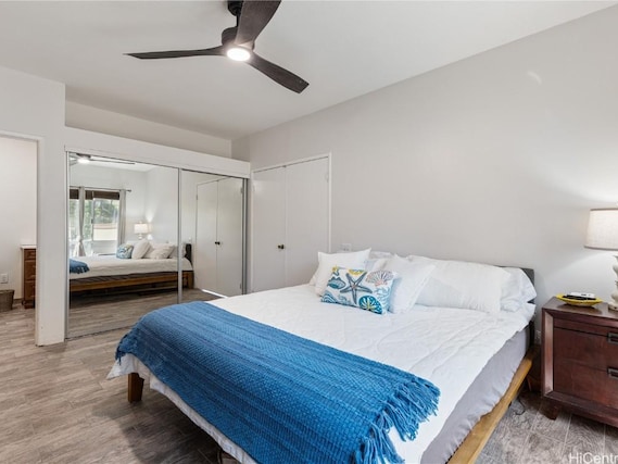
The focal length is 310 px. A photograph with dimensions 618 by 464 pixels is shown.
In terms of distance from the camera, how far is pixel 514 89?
2419 mm

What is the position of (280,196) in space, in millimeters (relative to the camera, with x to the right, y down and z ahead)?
(-392, -498, 4350)

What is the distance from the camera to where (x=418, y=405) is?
3.47 ft

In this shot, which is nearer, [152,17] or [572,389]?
[572,389]

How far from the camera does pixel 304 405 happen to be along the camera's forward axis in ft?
3.47

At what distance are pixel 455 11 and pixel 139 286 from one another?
427cm

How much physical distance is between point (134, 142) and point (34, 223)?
2.51 m

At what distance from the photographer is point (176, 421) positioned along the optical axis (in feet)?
6.35

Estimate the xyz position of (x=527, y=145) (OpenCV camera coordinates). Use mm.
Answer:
(1657, -660, 2366)

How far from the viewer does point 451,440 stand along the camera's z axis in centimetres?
123

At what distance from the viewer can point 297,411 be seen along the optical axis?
106 centimetres

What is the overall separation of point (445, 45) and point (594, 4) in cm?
89

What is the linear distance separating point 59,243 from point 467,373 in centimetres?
373

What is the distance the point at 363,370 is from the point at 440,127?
7.85 ft

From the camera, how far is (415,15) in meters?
2.13

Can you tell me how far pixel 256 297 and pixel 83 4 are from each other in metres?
2.34

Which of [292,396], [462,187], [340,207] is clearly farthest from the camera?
[340,207]

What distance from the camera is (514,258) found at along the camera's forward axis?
95.4 inches

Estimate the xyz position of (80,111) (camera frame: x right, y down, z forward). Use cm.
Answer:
(-274, -145, 378)

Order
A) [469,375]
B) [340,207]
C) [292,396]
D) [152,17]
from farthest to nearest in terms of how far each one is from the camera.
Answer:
[340,207]
[152,17]
[469,375]
[292,396]

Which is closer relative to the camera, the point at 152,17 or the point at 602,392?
the point at 602,392

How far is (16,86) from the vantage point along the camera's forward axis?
295cm

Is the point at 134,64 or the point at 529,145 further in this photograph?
the point at 134,64
